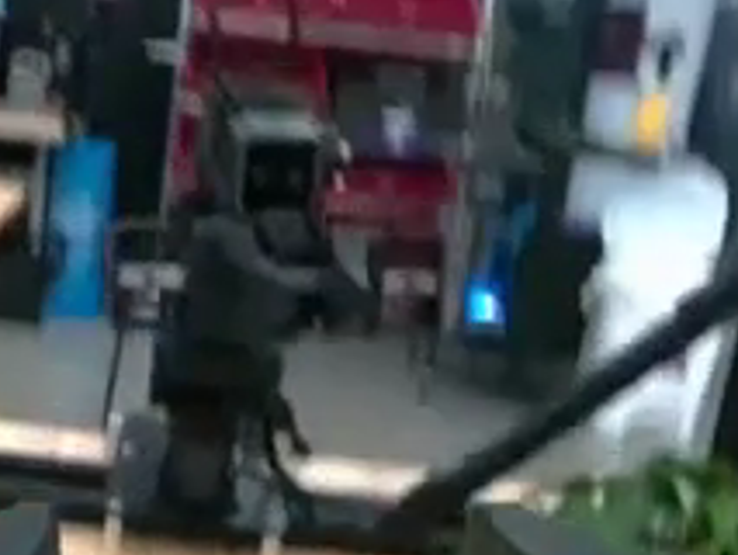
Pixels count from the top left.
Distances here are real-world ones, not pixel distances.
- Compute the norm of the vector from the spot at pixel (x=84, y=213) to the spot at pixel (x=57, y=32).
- 0.80 m.
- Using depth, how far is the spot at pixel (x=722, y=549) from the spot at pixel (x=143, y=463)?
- 0.38 m.
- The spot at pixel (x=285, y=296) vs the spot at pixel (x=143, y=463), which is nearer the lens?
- The spot at pixel (x=285, y=296).
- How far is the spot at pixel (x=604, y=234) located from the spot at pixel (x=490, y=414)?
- 0.76 m.
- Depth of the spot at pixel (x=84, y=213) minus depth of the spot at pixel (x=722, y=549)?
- 3.66 m.
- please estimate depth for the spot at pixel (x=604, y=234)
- 4.17 m.
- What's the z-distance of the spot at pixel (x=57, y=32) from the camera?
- 4.52 m.
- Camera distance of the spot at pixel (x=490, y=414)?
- 4.00 m.
